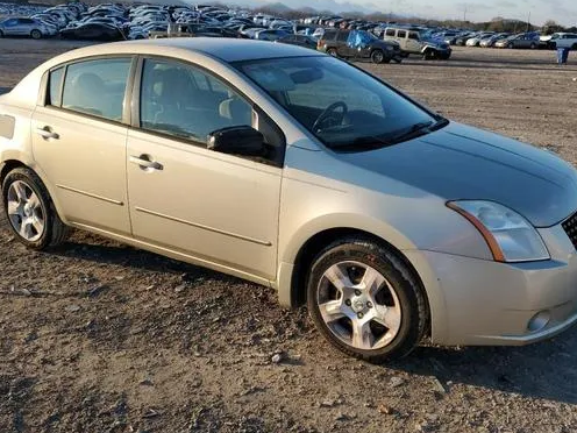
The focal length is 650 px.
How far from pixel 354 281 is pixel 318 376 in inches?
22.0

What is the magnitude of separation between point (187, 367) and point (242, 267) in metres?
0.72

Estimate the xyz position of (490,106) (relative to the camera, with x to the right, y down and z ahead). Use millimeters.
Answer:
(4808, -2619, 15392)

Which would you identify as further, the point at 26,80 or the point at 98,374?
the point at 26,80

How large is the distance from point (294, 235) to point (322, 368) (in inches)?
30.0

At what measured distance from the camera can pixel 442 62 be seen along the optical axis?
34.9 metres

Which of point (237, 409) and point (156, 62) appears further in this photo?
point (156, 62)

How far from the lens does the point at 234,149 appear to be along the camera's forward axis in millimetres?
3686

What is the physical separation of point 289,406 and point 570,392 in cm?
149

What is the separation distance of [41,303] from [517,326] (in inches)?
120

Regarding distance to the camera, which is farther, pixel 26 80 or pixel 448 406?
pixel 26 80

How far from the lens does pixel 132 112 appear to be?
4.40 m

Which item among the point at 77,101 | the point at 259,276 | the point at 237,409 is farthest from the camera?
the point at 77,101

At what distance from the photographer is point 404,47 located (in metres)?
36.3

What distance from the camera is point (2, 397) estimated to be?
3356 millimetres

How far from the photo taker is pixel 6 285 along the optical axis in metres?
4.69

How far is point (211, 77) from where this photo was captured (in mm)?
4152

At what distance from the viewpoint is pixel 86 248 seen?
5.39m

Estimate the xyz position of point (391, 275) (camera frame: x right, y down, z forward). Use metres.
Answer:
(0.54, 0.31, 3.42)

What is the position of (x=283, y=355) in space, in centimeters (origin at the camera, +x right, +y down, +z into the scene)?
(-3, 81, 381)

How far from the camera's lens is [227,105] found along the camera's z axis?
404cm

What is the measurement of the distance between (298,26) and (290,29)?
594 centimetres

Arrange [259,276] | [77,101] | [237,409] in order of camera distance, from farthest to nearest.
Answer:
[77,101], [259,276], [237,409]
